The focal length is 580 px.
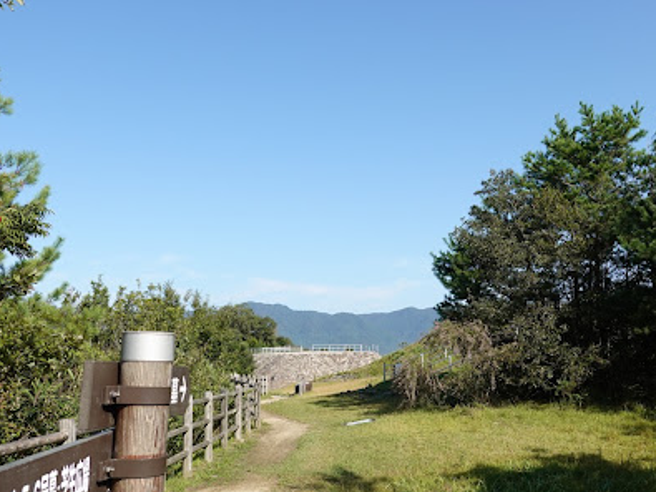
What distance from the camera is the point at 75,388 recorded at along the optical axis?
8860mm

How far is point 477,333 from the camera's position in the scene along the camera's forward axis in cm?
1855

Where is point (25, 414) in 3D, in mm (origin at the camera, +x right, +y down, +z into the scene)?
(-3748, 2110, 7669)

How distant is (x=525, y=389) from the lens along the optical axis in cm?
1853

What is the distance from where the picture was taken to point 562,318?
18532 mm

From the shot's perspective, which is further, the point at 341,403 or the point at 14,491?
the point at 341,403

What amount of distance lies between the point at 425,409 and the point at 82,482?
17.5m

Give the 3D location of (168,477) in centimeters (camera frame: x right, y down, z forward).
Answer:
(-268, 395, 1022)

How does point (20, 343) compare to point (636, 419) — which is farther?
point (636, 419)

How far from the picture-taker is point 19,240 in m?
6.60

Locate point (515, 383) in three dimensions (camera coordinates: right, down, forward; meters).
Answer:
(5.99, 4.35, 18.03)

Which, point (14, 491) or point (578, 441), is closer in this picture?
point (14, 491)

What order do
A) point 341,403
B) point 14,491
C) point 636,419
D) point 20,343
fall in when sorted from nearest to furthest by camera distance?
point 14,491 < point 20,343 < point 636,419 < point 341,403

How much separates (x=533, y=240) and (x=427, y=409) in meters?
6.72

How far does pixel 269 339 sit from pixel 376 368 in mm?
20140

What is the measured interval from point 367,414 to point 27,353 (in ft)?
48.6

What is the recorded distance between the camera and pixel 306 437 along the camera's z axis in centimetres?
1486

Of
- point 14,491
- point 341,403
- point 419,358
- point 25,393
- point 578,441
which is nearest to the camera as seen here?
point 14,491

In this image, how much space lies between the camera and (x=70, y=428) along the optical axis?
6.38 m

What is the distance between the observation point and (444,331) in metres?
18.8

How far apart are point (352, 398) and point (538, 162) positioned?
1442cm

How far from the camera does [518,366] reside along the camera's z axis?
58.2 feet

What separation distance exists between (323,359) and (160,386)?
47025 mm
